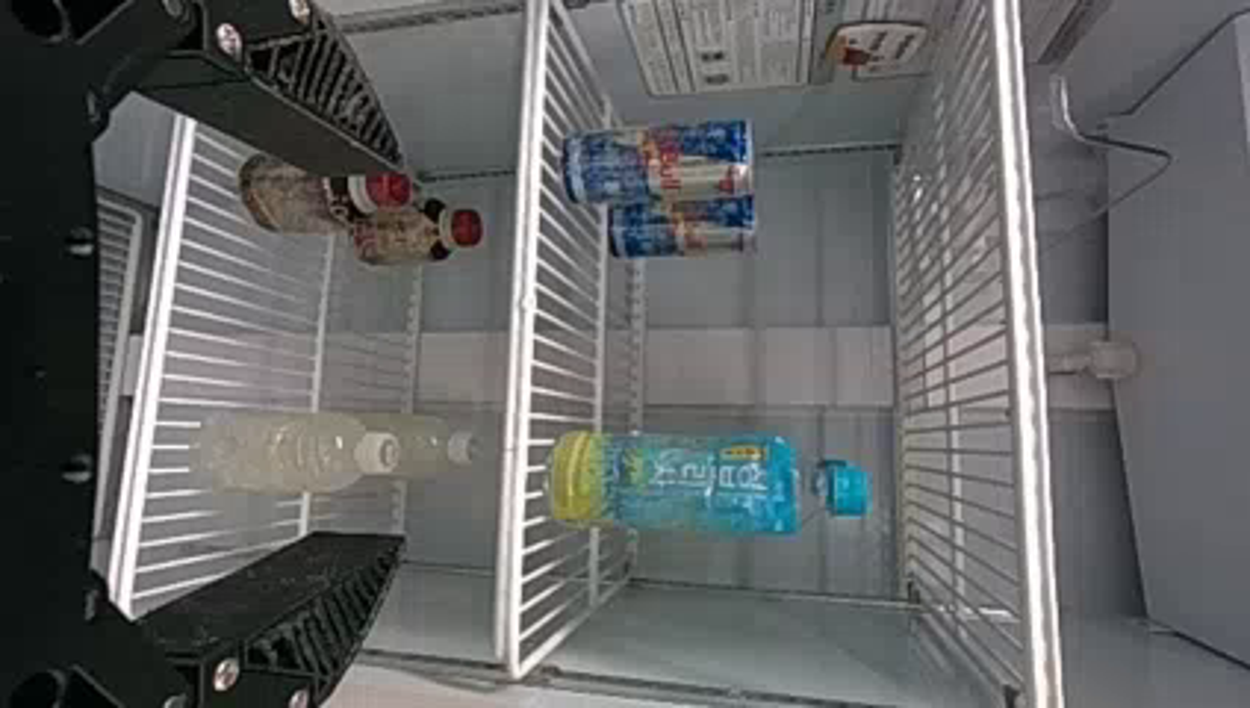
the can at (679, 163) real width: 4.7 cm.
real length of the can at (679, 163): 13.0 cm.
